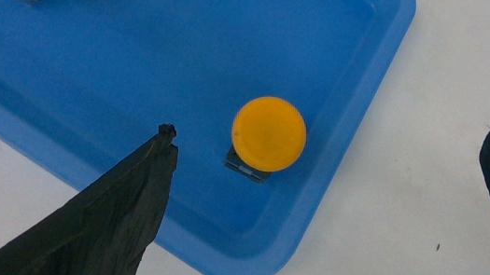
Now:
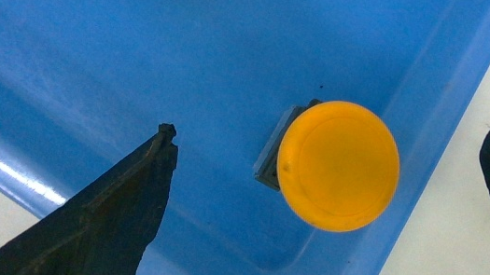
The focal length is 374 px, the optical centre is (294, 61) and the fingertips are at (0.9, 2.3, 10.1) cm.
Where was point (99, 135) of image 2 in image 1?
[113, 144]
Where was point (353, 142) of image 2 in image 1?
[275, 118]
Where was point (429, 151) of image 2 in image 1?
[341, 140]
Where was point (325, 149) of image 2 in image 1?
[259, 122]
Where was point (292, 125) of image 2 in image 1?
[239, 111]
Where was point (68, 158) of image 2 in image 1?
[93, 156]
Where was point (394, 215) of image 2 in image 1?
[318, 183]
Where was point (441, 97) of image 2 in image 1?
[349, 103]
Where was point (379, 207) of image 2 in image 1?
[294, 155]
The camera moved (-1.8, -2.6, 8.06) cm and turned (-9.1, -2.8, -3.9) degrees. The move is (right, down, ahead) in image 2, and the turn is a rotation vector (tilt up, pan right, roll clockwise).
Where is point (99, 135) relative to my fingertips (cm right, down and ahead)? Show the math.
Match in image 1: (113, 144)
Lens distortion: small
With the camera's turn undone = (113, 144) rotated by (9.1, 2.8, 3.9) degrees = (135, 71)
Disparity in y = 71 - 135 = -64 px
Pixels from centre = 71 - 61 = 10 px
Depth = (focal length * move down - pixels from centre * move ahead) / disparity = (374 * (-2.6) - 10 * 8.06) / (-64) = (-972.4 - 80.6) / (-64) = -1053 / (-64) = 16.5 cm
Right of the camera = (x - centre x) * depth / focal length = (99 - 294) * 16.5 / 374 = -8.6 cm
Down from the camera = (y - centre y) * depth / focal length = (135 - 61) * 16.5 / 374 = 3.3 cm
From the fingertips = (right, down, depth) - fingertips = (-8.6, 3.3, 16.5) - (0.9, 2.3, 10.1) = (-9.5, 1.0, 6.4) cm
Between the fingers? no
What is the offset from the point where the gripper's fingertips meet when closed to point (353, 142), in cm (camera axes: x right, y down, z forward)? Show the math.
Match in image 1: (275, 118)
Lens distortion: small
With the camera's turn undone = (275, 118) rotated by (9.1, 2.8, 3.9) degrees = (292, 57)
Disparity in y = 57 - 142 = -85 px
Pixels from centre = 57 - 61 = -4 px
Depth = (focal length * move down - pixels from centre * move ahead) / disparity = (374 * (-2.6) - (-4) * 8.06) / (-85) = (-972.4 - (-32.24)) / (-85) = -940.16 / (-85) = 11.1 cm
Right of the camera = (x - centre x) * depth / focal length = (353 - 294) * 11.1 / 374 = 1.8 cm
Down from the camera = (y - centre y) * depth / focal length = (142 - 61) * 11.1 / 374 = 2.4 cm
From the fingertips = (right, down, depth) - fingertips = (1.8, 2.4, 11.1) - (0.9, 2.3, 10.1) = (0.9, 0.1, 1.0) cm
Between the fingers? maybe
